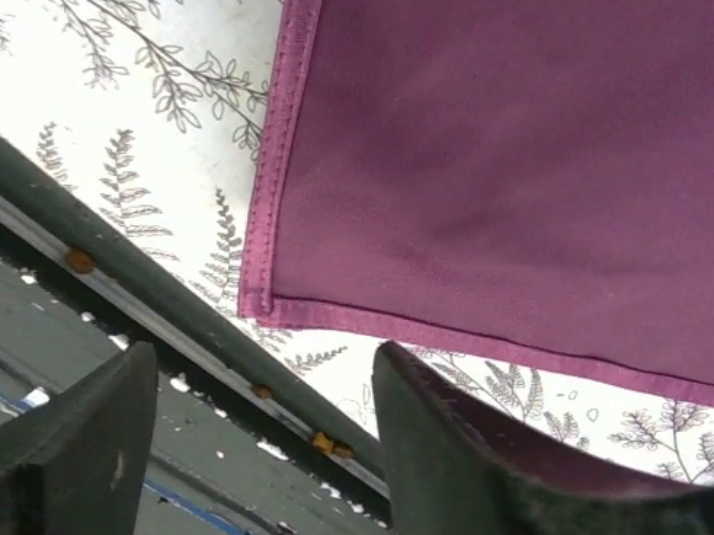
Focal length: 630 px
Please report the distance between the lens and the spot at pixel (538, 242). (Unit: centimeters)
The camera is 17.3 cm from the spot at pixel (538, 242).
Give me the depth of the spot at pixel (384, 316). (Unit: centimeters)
19.0 cm from the camera.
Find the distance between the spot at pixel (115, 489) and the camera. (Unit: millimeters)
Estimated at 104 mm.
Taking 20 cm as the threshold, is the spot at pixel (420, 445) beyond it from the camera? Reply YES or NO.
NO
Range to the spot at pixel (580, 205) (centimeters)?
About 16.6 cm from the camera.
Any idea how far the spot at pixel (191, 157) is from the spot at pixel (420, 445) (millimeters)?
Straight line: 96 mm.
